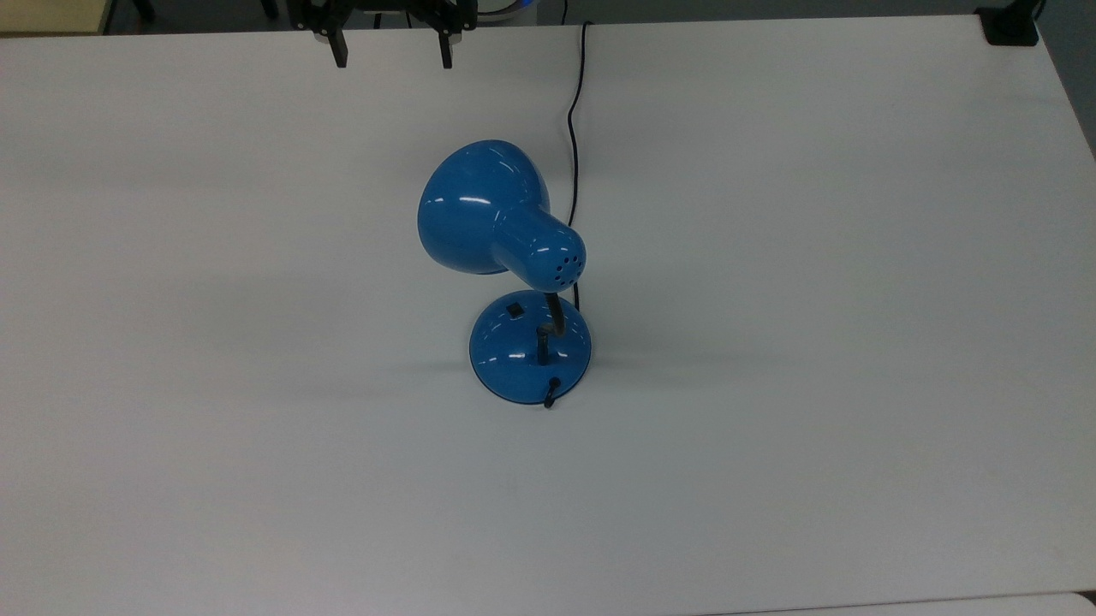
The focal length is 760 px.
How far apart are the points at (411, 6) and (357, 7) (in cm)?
4.5
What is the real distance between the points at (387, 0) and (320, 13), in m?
0.065
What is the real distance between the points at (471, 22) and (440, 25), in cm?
2.6
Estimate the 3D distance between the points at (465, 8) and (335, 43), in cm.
11.9
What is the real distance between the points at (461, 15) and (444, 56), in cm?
4.9
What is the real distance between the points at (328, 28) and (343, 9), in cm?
3.0
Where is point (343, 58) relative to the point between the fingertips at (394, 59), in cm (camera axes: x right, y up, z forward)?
-4.3, -0.1, -0.6
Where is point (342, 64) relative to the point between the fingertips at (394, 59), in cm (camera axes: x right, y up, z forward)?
-4.4, -0.7, -0.9
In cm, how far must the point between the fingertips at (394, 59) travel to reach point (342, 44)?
4.5
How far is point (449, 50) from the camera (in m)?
0.657
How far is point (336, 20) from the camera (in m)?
0.614
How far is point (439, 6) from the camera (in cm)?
63.4
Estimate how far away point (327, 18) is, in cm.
61.9
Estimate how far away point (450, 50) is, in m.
0.657
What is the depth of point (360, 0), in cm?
60.5
